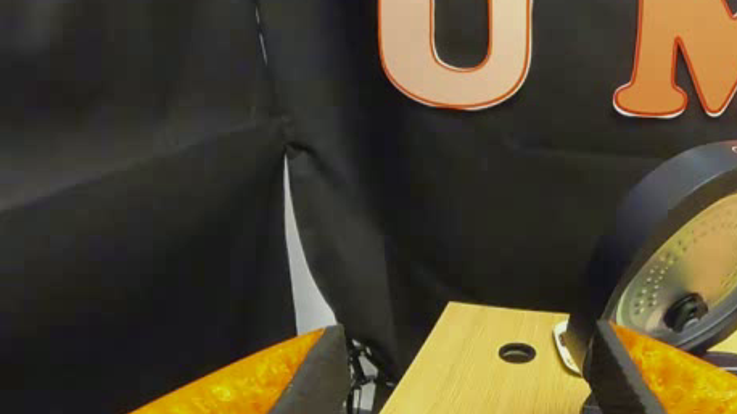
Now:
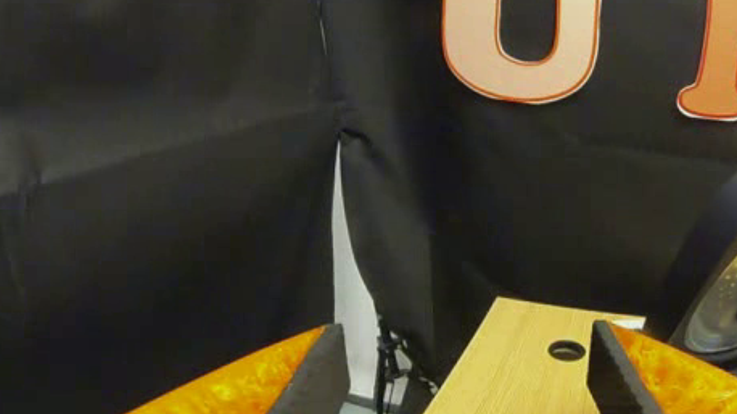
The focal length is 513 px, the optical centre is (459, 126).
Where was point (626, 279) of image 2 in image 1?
[568, 280]
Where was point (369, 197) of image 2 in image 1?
[318, 208]
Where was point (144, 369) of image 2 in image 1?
[107, 384]
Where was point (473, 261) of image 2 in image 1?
[427, 267]
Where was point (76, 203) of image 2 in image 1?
[29, 229]
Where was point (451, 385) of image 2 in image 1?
[403, 390]
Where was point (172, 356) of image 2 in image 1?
[135, 373]
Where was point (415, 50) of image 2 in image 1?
[356, 61]
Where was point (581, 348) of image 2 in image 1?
[533, 350]
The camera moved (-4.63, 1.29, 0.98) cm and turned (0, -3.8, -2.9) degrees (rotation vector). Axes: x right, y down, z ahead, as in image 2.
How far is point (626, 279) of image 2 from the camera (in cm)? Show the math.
Match in image 1: (568, 280)
Lens distortion: too large to triangulate
Depth by eye: about 85.3 cm
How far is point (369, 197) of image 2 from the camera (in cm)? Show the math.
Match in image 1: (318, 208)
Lens distortion: too large to triangulate
Depth by eye: about 102.0 cm
